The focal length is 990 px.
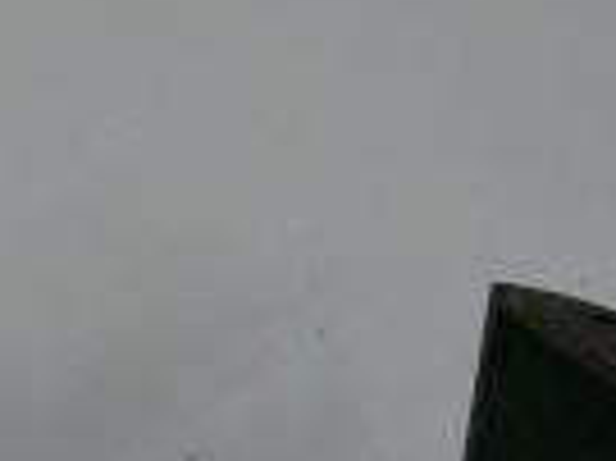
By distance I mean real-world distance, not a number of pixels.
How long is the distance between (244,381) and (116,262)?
3.1 centimetres

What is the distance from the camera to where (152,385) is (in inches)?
6.27

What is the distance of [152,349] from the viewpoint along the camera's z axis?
0.163 metres

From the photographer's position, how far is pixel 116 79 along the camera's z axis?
20.3 cm

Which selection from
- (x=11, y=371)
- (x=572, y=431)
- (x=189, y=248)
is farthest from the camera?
(x=189, y=248)

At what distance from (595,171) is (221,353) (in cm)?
9.6

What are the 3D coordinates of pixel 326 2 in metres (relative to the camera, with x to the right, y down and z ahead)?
(0.003, -0.052, 0.237)

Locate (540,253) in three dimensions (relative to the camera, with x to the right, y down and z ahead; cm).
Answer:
(4.2, 0.5, 20.3)

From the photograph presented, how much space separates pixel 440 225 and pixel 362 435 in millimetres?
52

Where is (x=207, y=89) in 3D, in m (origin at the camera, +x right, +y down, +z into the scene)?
(-0.021, -0.029, 0.208)

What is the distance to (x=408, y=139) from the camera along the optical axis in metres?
0.214

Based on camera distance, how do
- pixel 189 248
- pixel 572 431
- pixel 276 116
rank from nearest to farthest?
pixel 572 431 → pixel 189 248 → pixel 276 116

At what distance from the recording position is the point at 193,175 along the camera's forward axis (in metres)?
0.191

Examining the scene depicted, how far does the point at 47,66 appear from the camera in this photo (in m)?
0.200

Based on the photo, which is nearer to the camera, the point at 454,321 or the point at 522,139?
the point at 454,321

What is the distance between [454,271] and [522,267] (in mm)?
14

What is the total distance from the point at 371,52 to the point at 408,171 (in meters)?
0.035

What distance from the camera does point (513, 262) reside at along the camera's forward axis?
0.654ft

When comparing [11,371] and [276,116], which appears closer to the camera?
[11,371]

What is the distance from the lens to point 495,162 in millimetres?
216

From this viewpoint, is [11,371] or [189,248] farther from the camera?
[189,248]

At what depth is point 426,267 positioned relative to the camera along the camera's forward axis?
0.193m

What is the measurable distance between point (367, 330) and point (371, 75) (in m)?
0.068
